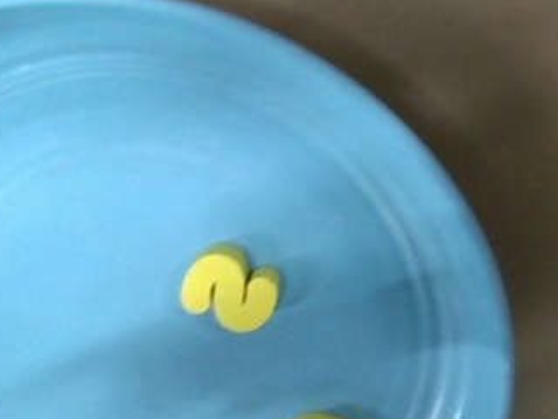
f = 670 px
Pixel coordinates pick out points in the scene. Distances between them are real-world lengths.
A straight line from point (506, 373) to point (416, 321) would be 3cm long.
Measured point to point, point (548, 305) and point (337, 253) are 6cm apart.
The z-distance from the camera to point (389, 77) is 17cm.
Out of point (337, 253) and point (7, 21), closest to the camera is point (7, 21).
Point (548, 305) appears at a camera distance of 18cm.
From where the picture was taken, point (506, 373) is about 16cm away.
